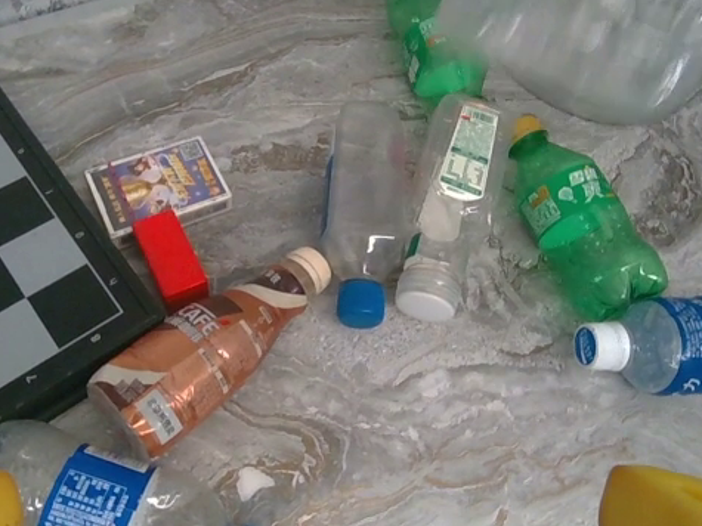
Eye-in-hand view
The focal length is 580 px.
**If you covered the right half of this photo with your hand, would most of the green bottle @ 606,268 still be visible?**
no

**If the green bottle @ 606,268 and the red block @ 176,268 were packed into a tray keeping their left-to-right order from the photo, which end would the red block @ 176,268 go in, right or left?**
left

